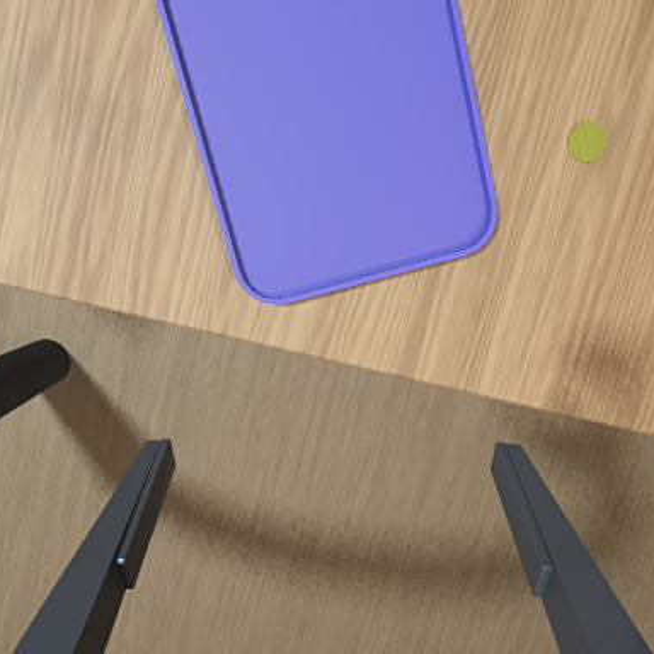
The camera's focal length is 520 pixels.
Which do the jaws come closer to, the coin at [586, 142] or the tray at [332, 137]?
The tray
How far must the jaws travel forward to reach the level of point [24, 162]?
Approximately 22.6 centimeters
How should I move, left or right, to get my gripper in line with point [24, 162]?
Left
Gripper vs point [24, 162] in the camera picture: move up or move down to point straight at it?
Up
